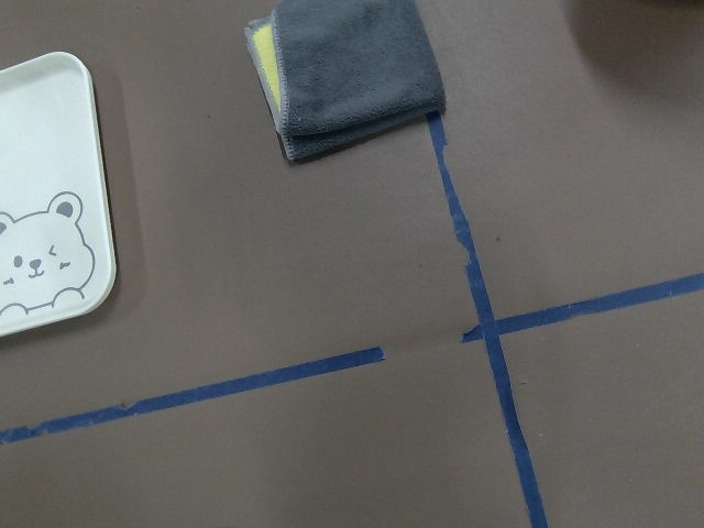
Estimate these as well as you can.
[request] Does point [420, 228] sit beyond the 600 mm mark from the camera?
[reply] No
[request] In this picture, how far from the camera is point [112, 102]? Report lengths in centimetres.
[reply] 41.8
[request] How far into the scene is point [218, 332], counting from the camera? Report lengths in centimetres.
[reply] 36.8
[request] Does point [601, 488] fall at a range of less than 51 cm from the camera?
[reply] Yes
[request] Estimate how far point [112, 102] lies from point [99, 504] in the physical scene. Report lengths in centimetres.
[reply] 31.0
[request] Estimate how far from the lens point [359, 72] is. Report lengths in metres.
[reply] 0.370
